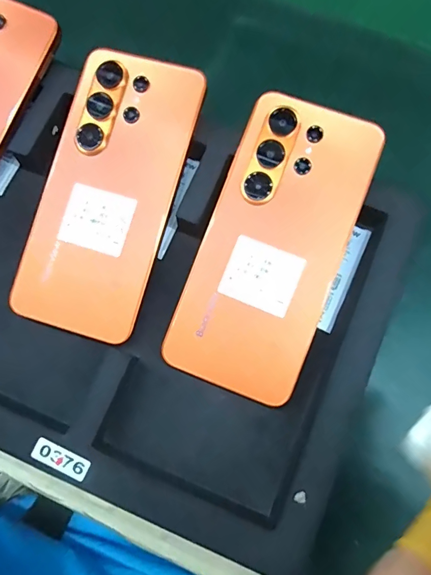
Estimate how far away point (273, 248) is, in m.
0.222
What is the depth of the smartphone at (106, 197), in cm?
23.4
